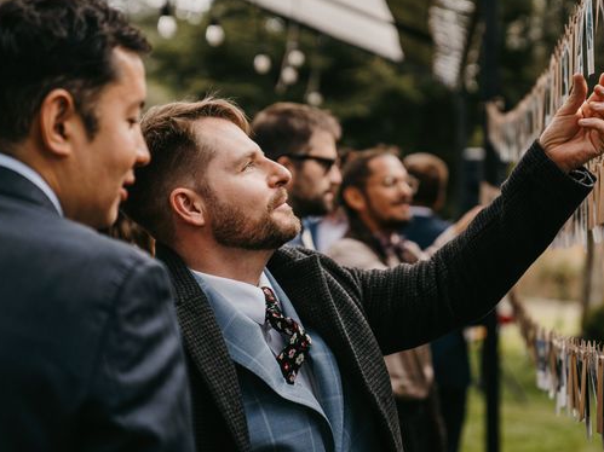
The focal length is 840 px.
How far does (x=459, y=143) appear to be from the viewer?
27.2 feet

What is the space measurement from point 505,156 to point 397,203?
75cm

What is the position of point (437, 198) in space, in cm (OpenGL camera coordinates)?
(83, 17, -507)

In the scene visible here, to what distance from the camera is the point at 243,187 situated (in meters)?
1.88

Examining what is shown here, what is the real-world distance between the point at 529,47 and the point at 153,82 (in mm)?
10669

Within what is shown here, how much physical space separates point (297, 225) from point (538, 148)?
55 cm

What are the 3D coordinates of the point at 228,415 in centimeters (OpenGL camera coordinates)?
(-14, -35, -154)

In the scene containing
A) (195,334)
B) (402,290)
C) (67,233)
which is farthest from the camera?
(402,290)

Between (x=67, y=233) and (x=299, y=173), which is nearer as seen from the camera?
(x=67, y=233)

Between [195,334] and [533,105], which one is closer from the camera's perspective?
[195,334]

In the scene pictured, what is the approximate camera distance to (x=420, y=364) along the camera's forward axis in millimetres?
3493

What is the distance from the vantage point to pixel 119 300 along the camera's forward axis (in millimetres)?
1099

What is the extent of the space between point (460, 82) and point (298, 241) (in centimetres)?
440

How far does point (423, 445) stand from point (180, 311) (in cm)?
226

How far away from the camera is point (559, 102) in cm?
196

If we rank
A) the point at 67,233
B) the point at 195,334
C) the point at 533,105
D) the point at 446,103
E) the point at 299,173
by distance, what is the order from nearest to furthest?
the point at 67,233 → the point at 195,334 → the point at 533,105 → the point at 299,173 → the point at 446,103

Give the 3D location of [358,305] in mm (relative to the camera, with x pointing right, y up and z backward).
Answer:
(138, -192, -2027)

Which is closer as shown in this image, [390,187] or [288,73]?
[390,187]

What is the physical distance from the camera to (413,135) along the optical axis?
1909 cm

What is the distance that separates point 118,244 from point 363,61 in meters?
18.8

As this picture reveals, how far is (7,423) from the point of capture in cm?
107

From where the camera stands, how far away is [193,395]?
1580 millimetres

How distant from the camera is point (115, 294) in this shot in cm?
110
